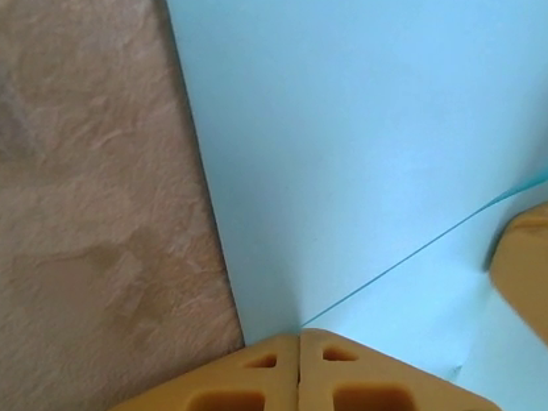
Query: Is it an upward or downward move in the gripper's image to point at the creased paper near 387,52?
(A) down
(B) up
Result: (B) up
Query: Do I correct left or right to get aligned with the creased paper near 387,52?
(A) right
(B) left
Result: (A) right
Query: Ignoring left-right and up-down, how far ahead of the fingers along the gripper's axis is the creased paper near 387,52?
Result: 0.012 meters
